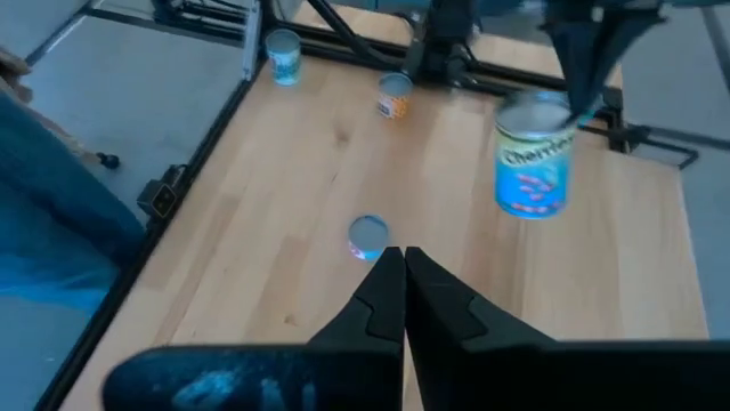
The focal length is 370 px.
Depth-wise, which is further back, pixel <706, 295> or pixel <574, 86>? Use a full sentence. From the camera's viewpoint, the farther of pixel <706, 295> and pixel <574, 86> is pixel <706, 295>.
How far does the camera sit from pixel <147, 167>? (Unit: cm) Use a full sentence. The distance from the camera to pixel <147, 167> is 164.2cm.
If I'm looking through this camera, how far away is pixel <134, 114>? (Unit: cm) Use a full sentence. The distance between the lens and pixel <134, 114> is 179.7cm.
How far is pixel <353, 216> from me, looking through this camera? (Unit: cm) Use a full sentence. Looking through the camera, pixel <353, 216> is about 61.9cm away.
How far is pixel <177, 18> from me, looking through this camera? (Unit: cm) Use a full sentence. The distance from the camera to pixel <177, 18> comes out to 81.9cm.
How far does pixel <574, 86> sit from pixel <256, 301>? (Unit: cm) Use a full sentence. Going straight from pixel <256, 301> to pixel <574, 86> covers 47.8cm.
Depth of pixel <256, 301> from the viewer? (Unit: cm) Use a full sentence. The depth of pixel <256, 301> is 54.4cm.
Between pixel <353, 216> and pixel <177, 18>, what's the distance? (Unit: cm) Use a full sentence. The Euclidean distance from pixel <353, 216> to pixel <177, 18> measures 62.5cm.
